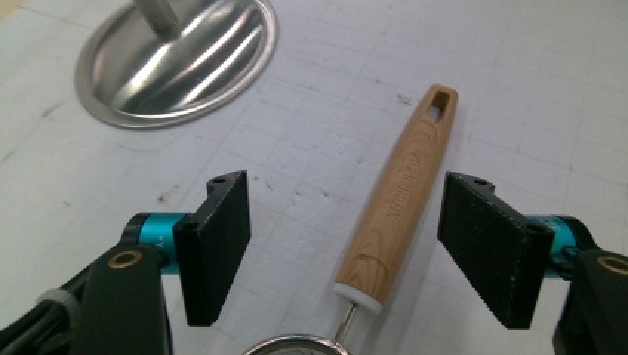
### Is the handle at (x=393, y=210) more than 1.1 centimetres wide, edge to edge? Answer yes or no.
Yes

